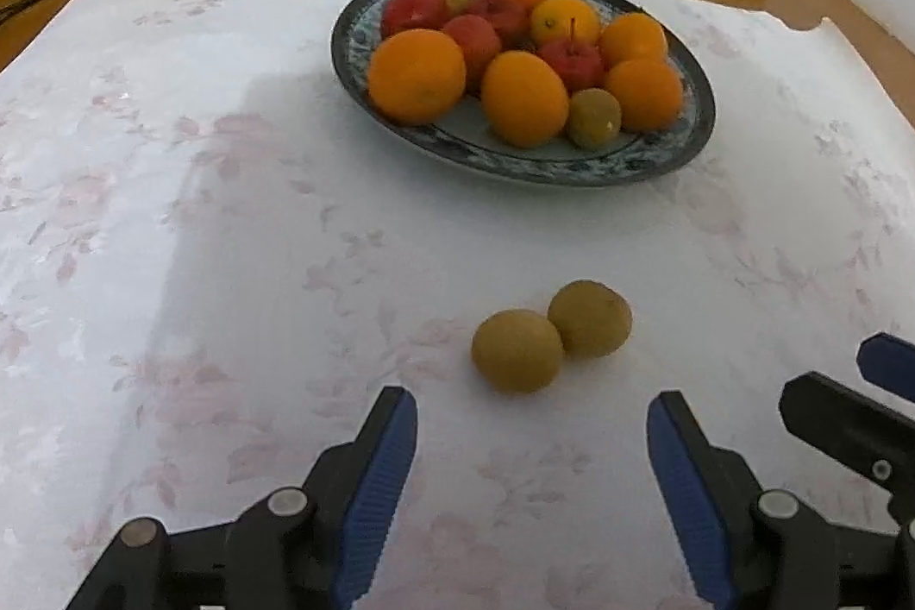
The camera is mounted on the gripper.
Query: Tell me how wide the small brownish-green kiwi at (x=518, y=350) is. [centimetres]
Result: It's about 2.4 centimetres across.
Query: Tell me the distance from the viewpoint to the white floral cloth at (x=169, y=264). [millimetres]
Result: Approximately 145 millimetres.
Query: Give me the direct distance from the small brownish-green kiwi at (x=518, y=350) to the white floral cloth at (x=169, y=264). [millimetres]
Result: About 117 millimetres apart.
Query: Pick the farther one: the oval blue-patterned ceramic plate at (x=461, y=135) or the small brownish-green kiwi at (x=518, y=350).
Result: Farther: the oval blue-patterned ceramic plate
